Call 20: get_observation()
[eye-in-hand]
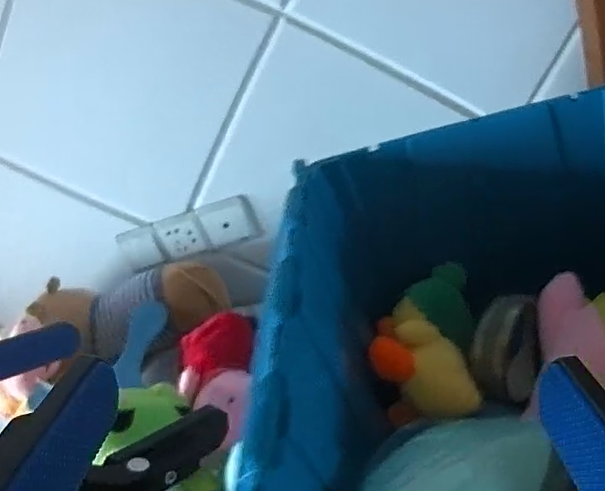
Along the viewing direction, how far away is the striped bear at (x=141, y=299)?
0.783 m
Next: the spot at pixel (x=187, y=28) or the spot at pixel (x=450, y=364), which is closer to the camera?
the spot at pixel (x=450, y=364)
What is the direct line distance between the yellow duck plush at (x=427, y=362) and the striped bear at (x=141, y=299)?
0.492 m
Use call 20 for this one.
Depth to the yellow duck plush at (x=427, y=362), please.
0.460 m
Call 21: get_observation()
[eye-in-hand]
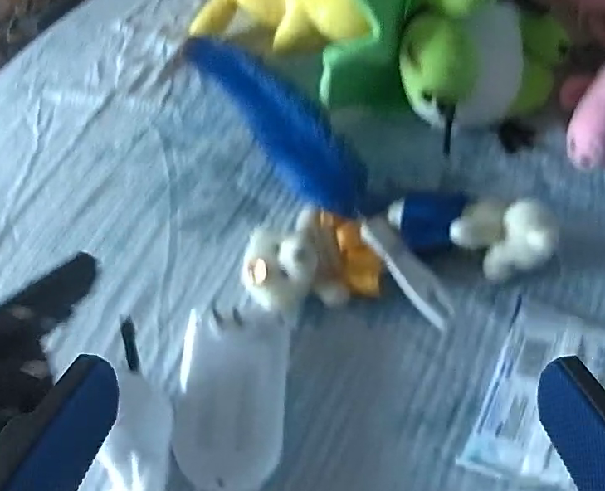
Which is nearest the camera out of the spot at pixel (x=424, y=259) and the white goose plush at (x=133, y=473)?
the white goose plush at (x=133, y=473)
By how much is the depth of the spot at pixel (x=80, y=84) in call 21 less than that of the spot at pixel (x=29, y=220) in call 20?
0.254 m
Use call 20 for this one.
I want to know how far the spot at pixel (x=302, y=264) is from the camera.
0.401 m
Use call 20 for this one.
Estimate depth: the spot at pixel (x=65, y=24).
0.685 m
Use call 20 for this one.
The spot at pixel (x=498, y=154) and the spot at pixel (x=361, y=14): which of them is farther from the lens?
the spot at pixel (x=361, y=14)
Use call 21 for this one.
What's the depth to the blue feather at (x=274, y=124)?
0.411 m
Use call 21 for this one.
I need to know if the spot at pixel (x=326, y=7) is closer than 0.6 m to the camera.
yep
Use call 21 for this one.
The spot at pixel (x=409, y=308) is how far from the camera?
0.320 m
